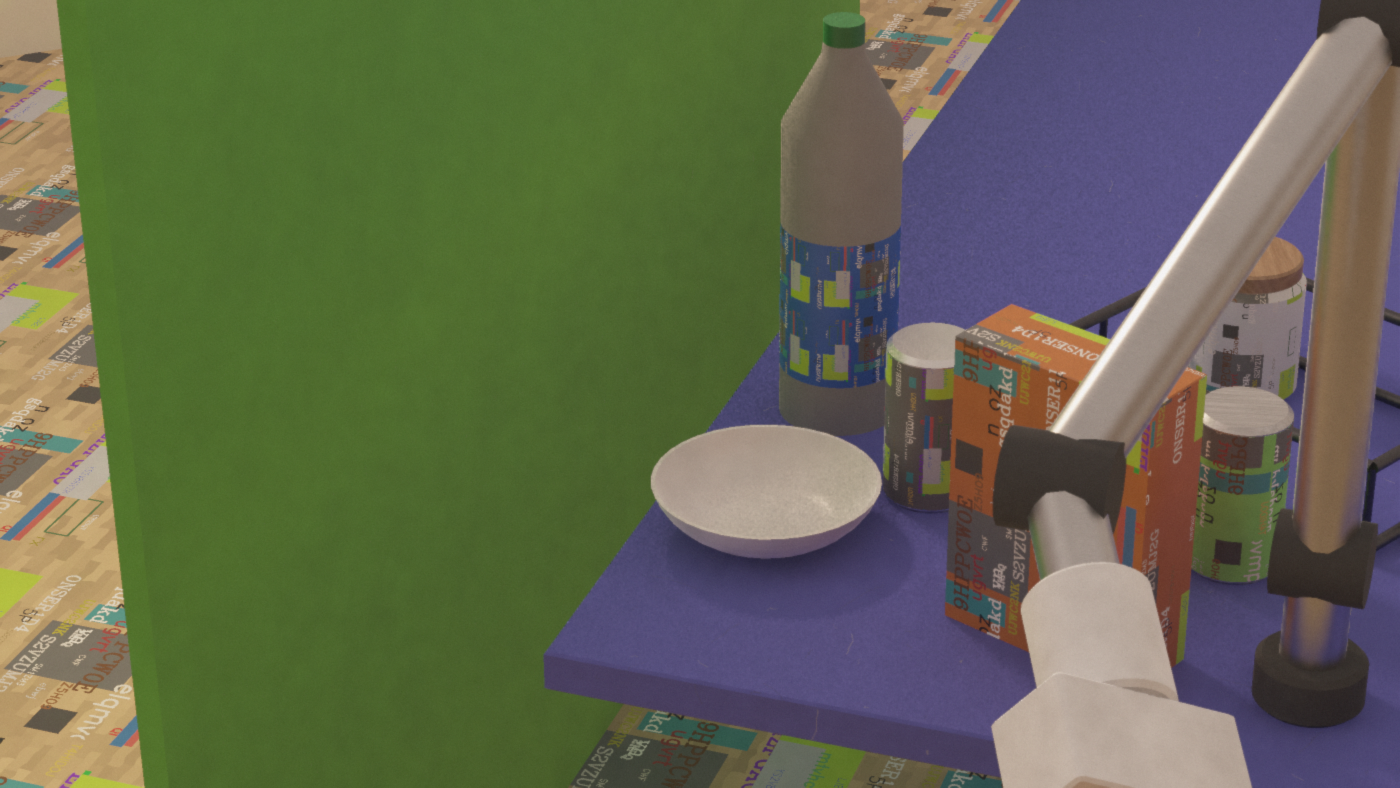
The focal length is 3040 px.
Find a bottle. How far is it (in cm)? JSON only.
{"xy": [839, 238], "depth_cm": 217.6}
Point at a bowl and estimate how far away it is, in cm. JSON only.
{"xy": [766, 489], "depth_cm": 217.1}
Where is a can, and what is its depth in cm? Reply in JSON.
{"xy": [1240, 483], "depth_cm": 202.2}
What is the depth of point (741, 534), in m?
2.119
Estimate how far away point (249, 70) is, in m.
2.099
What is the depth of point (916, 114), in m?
4.477
